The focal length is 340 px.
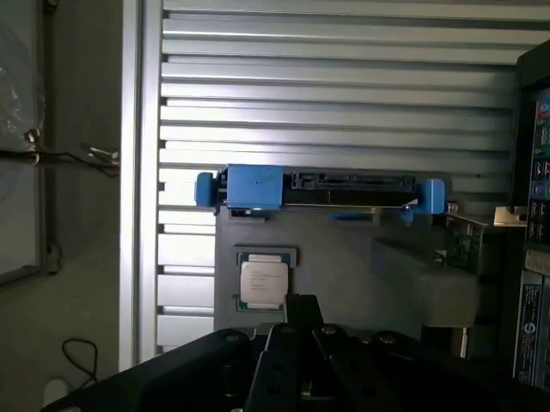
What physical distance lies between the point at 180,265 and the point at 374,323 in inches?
7.57

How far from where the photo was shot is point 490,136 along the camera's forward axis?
12.42 inches

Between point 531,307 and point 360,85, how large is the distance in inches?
10.07

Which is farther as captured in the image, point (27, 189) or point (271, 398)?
point (27, 189)

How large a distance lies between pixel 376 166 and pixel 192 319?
0.23 meters

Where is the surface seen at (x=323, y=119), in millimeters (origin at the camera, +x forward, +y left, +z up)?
(320, -47, 86)

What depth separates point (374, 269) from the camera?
0.983 feet

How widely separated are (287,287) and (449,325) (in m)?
0.15

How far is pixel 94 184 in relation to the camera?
119.5 centimetres

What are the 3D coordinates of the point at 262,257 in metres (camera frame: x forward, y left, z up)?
(0.303, 0.010, -0.042)

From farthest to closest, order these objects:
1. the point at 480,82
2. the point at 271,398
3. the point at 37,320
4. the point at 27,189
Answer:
the point at 37,320
the point at 27,189
the point at 480,82
the point at 271,398

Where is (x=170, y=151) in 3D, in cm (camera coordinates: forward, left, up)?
(32.3, 9.9, 5.6)

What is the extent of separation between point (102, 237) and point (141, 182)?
1.01 m

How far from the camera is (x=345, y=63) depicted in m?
0.32

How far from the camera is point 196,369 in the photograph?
0.09m

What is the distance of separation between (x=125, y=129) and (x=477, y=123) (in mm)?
334

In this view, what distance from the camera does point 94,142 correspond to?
118.1 cm

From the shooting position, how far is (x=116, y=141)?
1176 millimetres

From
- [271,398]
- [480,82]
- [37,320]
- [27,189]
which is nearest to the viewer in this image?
[271,398]

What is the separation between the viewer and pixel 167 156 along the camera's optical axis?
12.73 inches

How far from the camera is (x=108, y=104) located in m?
1.17

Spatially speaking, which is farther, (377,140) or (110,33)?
(110,33)
